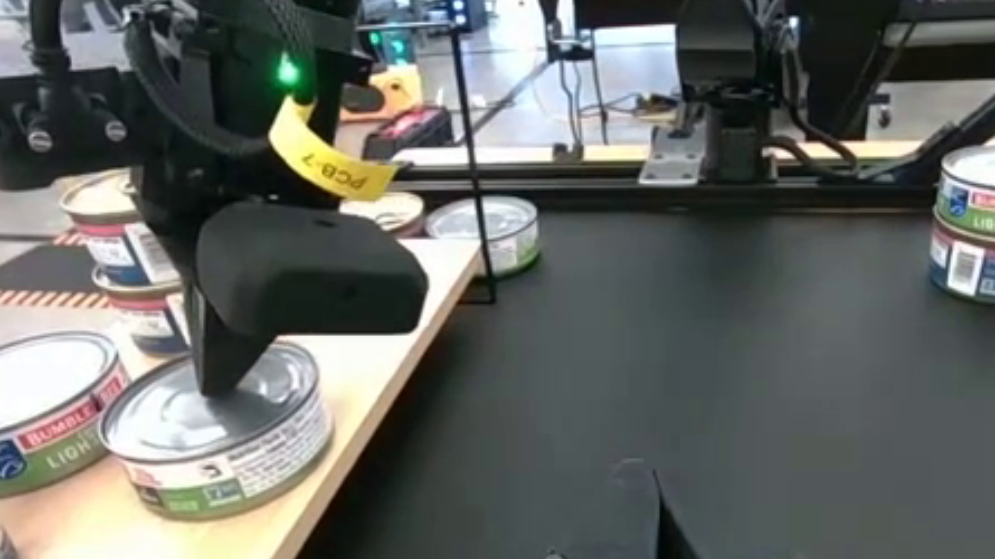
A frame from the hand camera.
In this image, how far are the gripper's fingertips from the green-labelled tin at <14, 405>? No need to be exact. Write numbers in words. -> thirty-one centimetres
